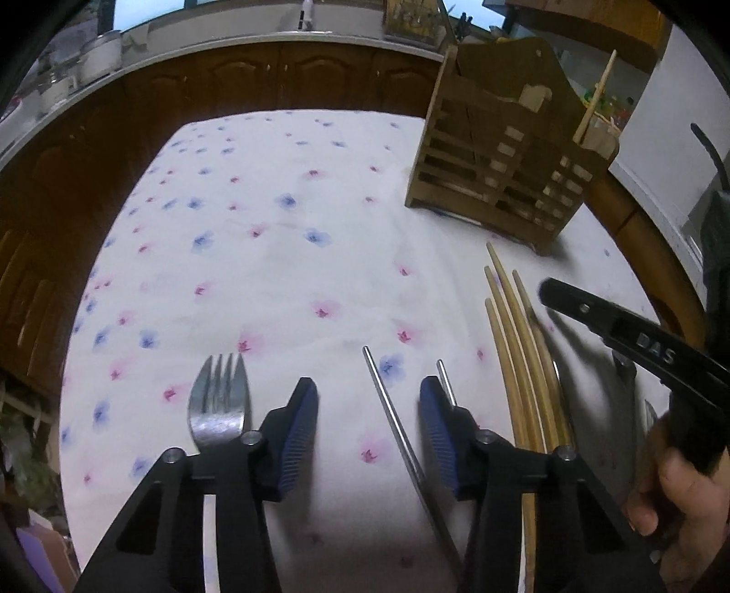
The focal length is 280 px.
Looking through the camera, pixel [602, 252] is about 28.1 centimeters away.
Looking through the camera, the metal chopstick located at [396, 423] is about 15.4 centimeters away.
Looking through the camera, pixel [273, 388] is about 15.7 centimeters away.
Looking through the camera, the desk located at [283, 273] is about 20.6 centimeters away.
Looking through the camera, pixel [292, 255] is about 21.6 centimeters away.
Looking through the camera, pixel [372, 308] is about 19.6 centimeters away.
